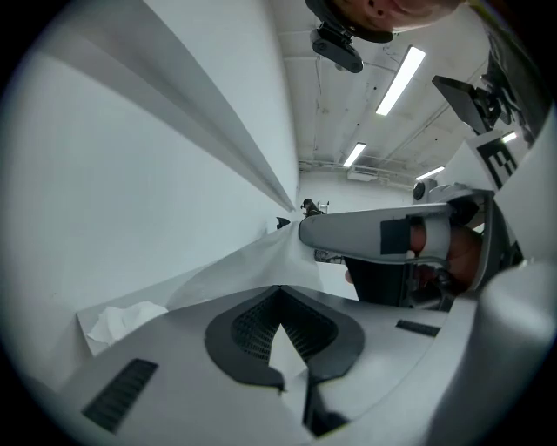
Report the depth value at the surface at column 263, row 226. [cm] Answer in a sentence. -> Its depth is about 158 centimeters.
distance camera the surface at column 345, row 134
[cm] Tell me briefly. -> Depth: 256 centimeters.
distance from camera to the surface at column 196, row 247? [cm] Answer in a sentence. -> The depth is 57 centimeters.
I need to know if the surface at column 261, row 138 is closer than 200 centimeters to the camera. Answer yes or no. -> yes
